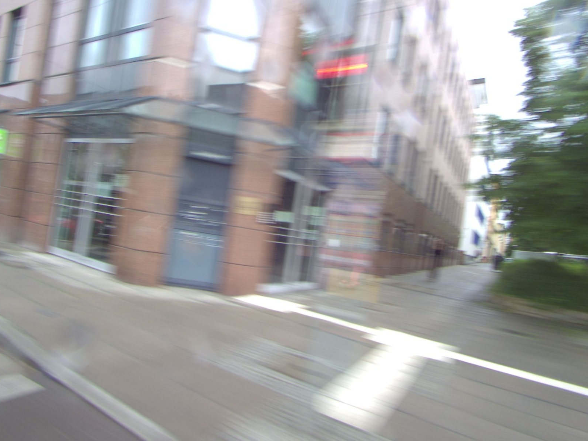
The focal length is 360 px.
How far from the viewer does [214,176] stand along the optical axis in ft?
21.9

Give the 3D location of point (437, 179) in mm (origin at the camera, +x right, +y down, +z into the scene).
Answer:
(8112, -2252, 20885)

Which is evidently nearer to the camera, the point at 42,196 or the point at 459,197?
the point at 42,196

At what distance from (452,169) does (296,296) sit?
20.5 metres

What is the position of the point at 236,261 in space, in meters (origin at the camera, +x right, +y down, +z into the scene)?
(-1.07, 0.73, 6.63)

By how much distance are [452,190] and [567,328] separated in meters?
18.5

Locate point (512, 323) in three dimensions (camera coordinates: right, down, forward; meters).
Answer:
(4.96, 2.27, 8.37)

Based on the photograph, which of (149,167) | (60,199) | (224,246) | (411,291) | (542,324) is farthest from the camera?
(411,291)

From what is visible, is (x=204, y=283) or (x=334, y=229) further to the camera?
(x=334, y=229)

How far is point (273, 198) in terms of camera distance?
23.2 feet

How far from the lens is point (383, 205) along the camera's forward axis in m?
12.9

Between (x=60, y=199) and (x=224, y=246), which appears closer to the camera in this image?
(x=224, y=246)

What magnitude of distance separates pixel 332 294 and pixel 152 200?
4789 millimetres

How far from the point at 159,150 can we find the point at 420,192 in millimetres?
14055

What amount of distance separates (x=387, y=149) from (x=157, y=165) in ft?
16.2

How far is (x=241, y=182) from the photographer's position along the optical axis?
263 inches

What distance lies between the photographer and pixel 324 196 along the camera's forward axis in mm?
9592

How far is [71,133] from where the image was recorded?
788cm

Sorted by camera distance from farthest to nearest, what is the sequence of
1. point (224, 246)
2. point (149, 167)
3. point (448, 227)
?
point (448, 227) > point (224, 246) > point (149, 167)

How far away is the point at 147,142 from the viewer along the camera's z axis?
6274 mm

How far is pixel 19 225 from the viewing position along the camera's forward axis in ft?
29.2

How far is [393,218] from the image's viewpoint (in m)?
14.4

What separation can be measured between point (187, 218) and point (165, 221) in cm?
40
